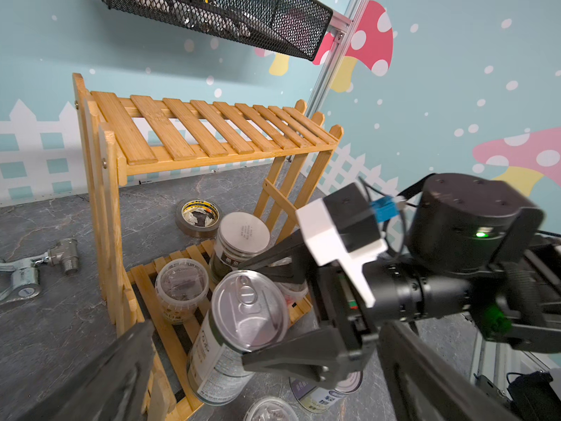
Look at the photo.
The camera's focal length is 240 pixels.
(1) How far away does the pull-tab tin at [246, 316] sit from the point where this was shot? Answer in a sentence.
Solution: It's 20.1 cm away.
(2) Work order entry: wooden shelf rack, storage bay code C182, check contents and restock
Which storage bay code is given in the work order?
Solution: C182
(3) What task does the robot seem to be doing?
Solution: Picking up or placing a can at the rack
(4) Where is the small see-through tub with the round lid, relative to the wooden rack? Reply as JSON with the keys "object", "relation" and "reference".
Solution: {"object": "small see-through tub", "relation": "on", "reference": "lower shelf of the wooden rack"}
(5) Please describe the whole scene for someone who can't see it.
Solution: A slatted wooden rack stands on a dark grey floor, with cans and tubs on its lower shelf and more containers on the floor nearby. A black robot gripper reaches in from the right, next to a large can. The walls behind are pale blue with white dots, a white picket fence and pink mushrooms.
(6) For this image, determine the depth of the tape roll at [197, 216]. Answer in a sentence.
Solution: That's 51.0 cm.
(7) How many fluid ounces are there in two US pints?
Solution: Two US pints equal 32 US fluid ounces.
